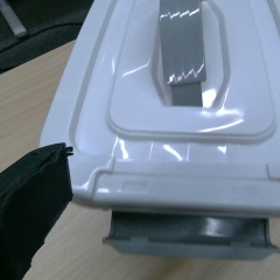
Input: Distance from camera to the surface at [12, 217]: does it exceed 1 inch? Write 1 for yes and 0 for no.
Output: 1
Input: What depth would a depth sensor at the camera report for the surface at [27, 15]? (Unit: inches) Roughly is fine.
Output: 68
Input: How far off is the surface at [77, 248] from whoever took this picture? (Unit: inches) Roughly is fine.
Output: 9
